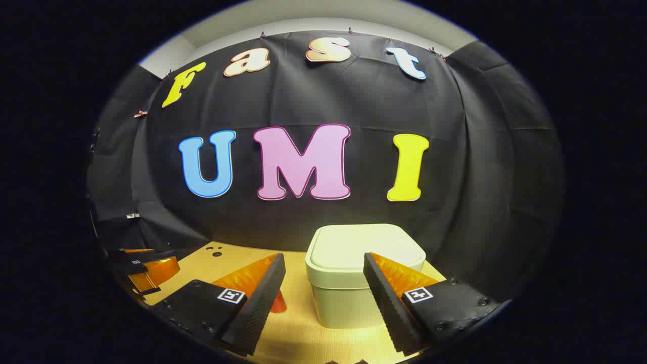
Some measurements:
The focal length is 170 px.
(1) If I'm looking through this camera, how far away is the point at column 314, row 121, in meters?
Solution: 0.532
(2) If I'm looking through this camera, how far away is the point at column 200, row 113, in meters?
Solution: 0.448
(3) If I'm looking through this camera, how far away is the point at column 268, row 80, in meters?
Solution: 0.481
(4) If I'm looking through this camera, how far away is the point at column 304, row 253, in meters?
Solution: 0.727
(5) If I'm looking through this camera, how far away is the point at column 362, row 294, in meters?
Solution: 0.199
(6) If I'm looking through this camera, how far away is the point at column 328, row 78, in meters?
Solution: 0.489
